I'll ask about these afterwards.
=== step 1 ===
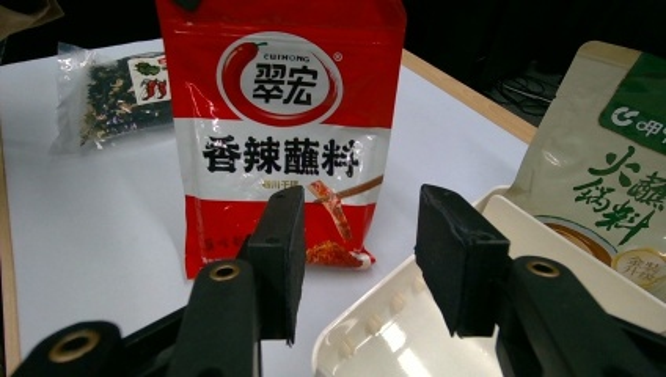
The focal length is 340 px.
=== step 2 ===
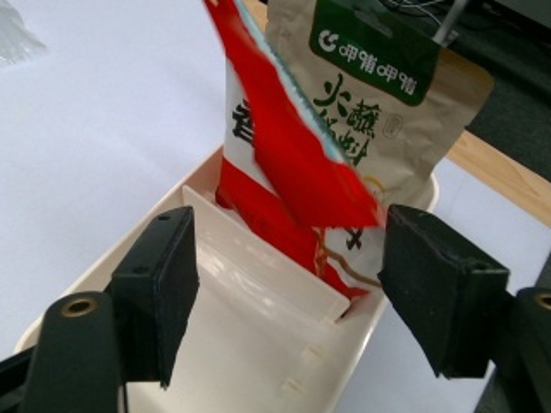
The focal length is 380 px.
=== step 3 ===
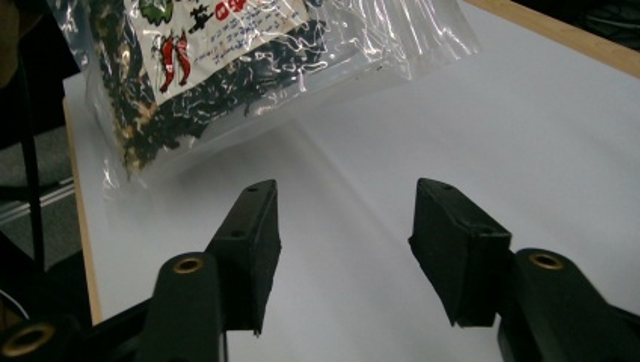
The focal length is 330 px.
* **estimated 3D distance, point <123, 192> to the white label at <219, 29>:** 182 mm
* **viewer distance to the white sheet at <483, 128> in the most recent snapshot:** 298 mm
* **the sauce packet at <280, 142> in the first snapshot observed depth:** 228 mm
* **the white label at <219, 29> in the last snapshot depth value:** 207 mm
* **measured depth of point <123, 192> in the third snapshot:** 298 mm
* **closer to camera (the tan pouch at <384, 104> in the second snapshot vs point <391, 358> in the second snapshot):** the tan pouch at <384, 104> in the second snapshot
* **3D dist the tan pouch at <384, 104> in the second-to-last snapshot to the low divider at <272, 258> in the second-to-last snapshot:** 114 mm
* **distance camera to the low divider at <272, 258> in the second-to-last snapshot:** 238 mm
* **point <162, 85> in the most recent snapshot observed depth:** 219 mm
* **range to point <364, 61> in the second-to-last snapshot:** 206 mm
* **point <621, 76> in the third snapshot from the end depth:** 204 mm
